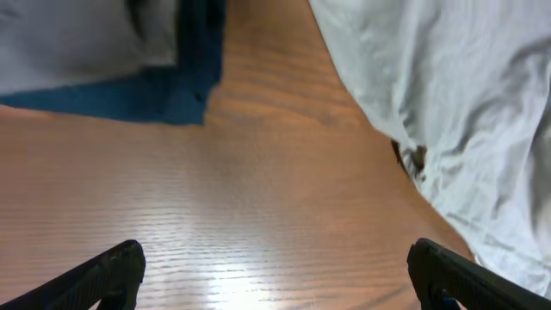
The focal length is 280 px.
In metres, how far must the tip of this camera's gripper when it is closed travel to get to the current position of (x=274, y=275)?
0.195

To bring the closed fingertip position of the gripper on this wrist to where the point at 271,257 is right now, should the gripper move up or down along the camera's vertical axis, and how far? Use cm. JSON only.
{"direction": "down", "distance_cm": 6.5}

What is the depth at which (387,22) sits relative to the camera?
0.283 meters

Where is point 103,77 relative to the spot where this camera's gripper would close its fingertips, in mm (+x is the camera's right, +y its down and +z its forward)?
(-91, -75, 50)

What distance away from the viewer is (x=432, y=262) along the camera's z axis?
0.081 meters

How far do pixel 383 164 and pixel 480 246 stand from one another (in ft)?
0.605

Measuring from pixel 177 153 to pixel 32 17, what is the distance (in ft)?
0.426

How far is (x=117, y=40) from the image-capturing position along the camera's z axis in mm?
130

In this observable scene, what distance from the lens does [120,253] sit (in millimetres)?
82

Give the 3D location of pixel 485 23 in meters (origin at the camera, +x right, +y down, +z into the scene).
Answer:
(0.241, -0.153, 0.320)

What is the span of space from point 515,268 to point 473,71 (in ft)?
0.871

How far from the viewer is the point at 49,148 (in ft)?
0.688

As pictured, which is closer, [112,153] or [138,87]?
[138,87]

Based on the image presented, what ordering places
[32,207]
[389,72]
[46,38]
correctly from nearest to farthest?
[46,38] < [32,207] < [389,72]

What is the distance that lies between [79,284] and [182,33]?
15.6 centimetres

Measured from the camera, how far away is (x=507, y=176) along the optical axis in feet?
1.153

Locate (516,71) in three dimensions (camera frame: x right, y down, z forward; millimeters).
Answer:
(295, -103, 341)

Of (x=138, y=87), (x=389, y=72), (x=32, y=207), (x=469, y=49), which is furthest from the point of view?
(x=469, y=49)

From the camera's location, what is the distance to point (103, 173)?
0.222 meters

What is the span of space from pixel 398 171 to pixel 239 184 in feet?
0.565

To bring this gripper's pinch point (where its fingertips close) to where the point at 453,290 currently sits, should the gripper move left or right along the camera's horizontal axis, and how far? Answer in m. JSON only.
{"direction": "right", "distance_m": 0.047}

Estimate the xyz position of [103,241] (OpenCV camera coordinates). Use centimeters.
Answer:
(-14.2, 7.0, 22.5)

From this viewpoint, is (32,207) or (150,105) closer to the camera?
(150,105)

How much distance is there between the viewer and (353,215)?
29.1cm

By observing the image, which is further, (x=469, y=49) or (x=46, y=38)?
(x=469, y=49)

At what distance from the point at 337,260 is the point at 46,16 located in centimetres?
29.1

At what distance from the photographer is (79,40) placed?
0.128 meters
